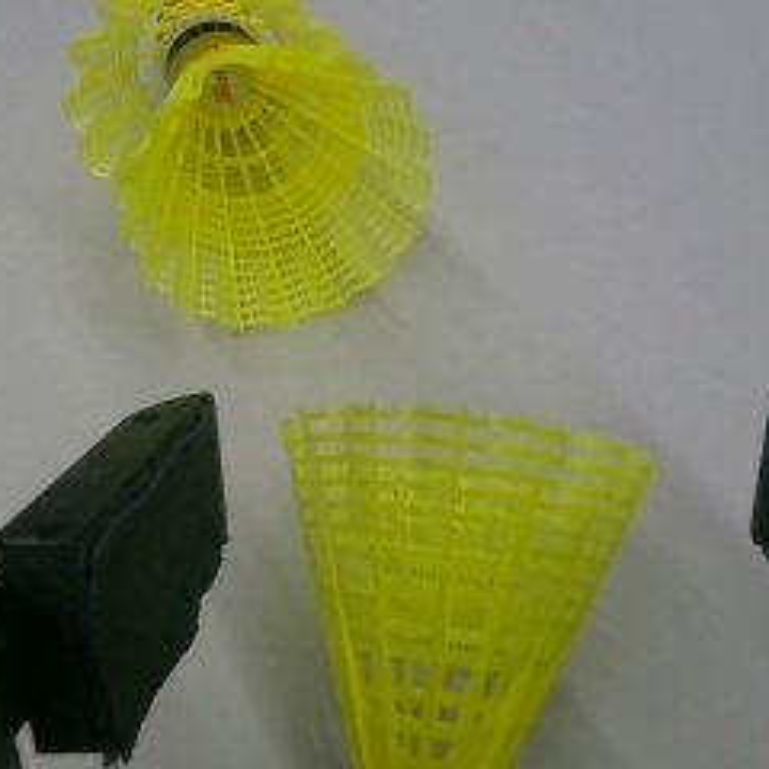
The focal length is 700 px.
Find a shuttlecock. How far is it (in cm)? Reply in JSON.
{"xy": [257, 145], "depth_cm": 18.1}
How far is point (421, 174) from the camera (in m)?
0.157
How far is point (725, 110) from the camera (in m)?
0.230
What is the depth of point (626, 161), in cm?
21.2
